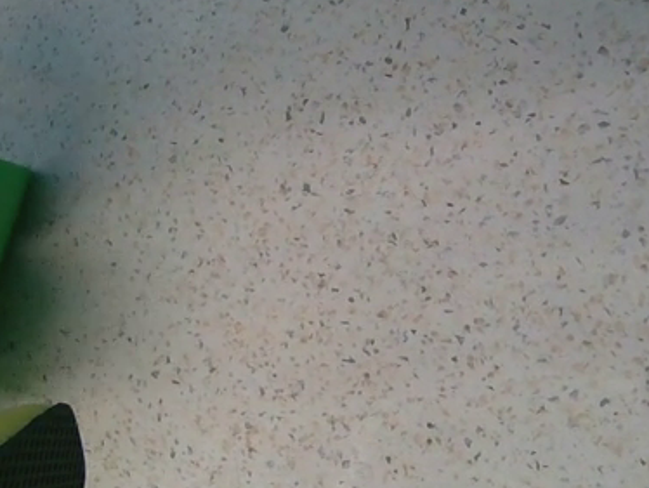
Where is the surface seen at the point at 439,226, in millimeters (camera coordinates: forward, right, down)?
(243, 41, -7)

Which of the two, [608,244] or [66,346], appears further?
[66,346]

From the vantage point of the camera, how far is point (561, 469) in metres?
0.22

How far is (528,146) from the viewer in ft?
0.74

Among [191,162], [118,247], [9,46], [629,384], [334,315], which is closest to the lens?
[629,384]

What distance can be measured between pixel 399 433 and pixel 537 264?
79 millimetres

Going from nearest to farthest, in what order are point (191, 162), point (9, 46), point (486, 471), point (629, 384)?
point (629, 384) → point (486, 471) → point (191, 162) → point (9, 46)

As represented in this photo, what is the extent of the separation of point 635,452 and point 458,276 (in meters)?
0.08

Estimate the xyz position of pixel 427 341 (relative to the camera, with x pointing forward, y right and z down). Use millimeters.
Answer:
(245, 37, 34)

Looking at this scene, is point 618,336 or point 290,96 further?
point 290,96

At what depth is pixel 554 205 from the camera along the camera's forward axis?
0.22 m

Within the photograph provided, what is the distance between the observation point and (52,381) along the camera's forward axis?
0.34 meters

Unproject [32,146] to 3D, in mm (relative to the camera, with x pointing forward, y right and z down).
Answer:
(353, -150, -50)

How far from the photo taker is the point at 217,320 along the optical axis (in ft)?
0.96

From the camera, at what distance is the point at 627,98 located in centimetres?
21.1

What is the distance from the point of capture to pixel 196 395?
0.30 meters

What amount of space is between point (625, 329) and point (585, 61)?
0.09 meters

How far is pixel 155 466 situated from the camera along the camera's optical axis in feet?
1.01

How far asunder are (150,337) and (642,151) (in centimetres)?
21.7

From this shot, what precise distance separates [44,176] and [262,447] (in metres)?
0.18

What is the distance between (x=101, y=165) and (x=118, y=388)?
10.4cm

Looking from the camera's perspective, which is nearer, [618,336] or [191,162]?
[618,336]

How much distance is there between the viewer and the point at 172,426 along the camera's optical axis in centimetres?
30.3
